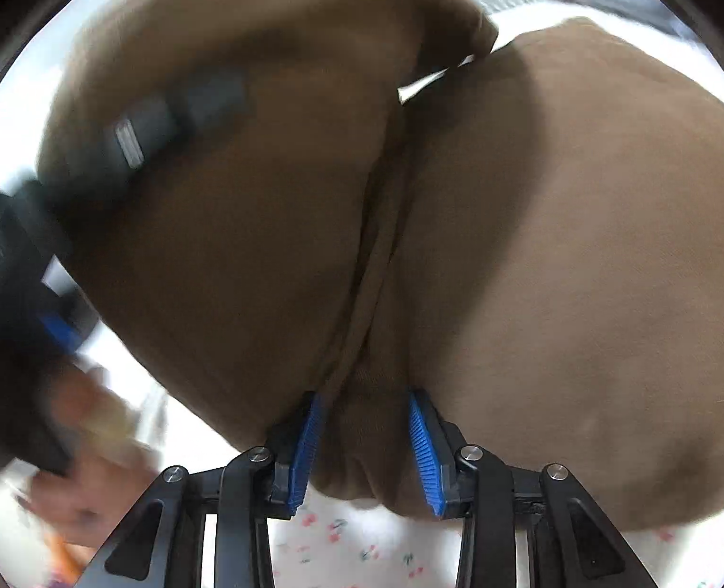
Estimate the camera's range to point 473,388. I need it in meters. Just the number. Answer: 0.099
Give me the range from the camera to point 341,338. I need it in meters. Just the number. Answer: 0.113
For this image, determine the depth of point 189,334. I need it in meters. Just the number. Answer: 0.073
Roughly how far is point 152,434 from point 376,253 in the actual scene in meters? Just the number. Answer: 0.651
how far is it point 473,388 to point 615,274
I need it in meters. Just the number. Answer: 0.074
